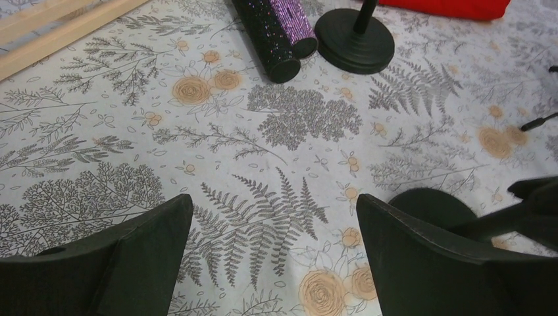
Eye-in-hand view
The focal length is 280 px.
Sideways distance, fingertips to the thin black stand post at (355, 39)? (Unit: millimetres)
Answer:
right by 98 mm
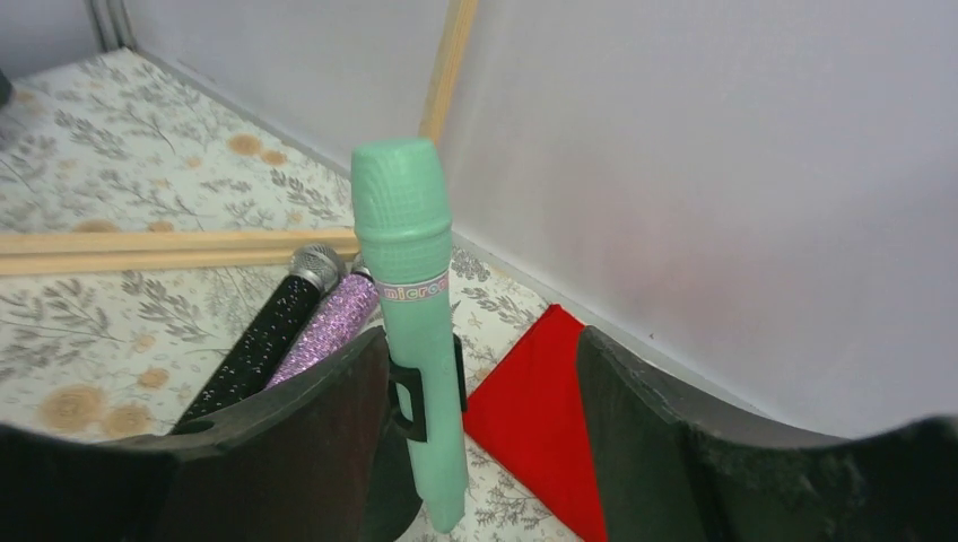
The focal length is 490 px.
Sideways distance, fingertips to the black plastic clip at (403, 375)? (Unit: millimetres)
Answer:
left by 39 mm
